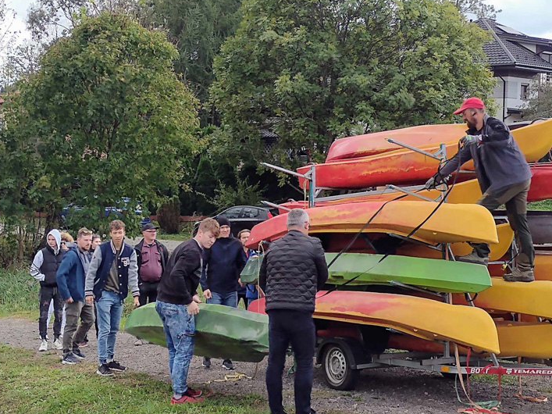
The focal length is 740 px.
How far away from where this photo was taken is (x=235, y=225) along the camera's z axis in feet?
77.3

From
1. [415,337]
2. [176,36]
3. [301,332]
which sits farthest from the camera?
[176,36]

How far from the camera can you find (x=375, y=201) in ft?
29.0

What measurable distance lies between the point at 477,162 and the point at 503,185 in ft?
1.27

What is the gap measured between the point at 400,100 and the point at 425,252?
47.6 feet

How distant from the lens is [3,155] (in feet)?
64.0

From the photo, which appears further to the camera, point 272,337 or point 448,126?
point 448,126

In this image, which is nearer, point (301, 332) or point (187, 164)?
point (301, 332)

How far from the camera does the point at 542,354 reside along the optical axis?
295 inches

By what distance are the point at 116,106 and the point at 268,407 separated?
42.5 feet

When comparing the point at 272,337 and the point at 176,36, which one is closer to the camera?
the point at 272,337

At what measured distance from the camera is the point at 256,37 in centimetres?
2352

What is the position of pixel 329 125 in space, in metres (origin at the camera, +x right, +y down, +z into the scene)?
(1.65, -2.50, 22.67)

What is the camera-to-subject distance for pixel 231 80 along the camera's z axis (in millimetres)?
24475

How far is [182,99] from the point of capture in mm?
20670

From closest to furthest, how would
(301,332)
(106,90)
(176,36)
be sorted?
(301,332) < (106,90) < (176,36)

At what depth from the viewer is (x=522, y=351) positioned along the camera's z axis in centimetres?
758

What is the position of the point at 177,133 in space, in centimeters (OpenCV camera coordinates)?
(-262, -194, 1978)

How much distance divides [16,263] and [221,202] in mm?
10670

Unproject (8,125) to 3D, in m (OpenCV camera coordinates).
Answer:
(-7.02, -2.14, 19.56)

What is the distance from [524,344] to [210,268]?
157 inches

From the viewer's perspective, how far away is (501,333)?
7.69 metres

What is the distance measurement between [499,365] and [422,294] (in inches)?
43.5
